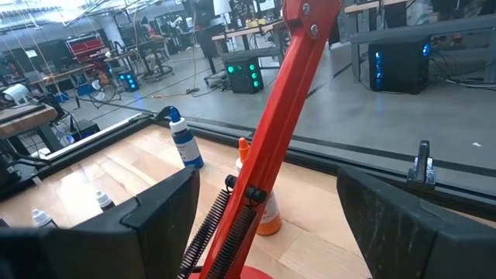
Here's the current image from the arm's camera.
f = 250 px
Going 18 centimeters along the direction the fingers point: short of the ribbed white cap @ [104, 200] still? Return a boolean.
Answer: True
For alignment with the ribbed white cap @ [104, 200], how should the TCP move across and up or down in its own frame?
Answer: 23.2 centimeters to the left and 16.7 centimeters down.
